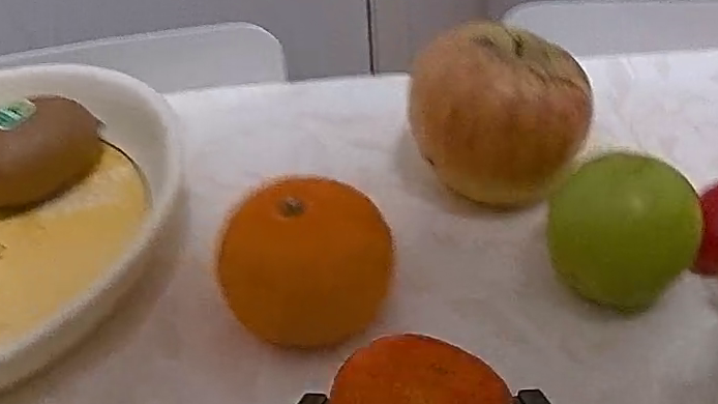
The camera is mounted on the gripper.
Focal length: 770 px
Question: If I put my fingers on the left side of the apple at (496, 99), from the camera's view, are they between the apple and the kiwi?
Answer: yes

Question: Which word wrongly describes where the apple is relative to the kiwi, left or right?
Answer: left

